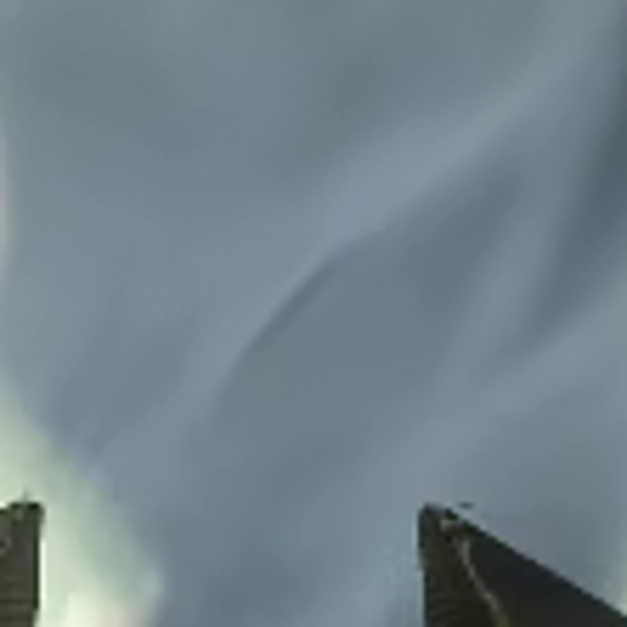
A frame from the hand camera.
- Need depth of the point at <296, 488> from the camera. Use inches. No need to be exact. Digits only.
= 12
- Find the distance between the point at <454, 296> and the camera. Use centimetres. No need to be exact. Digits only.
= 31
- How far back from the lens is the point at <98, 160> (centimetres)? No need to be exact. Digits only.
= 26
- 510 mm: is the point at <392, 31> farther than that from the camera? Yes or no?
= no
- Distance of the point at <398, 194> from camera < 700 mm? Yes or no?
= yes
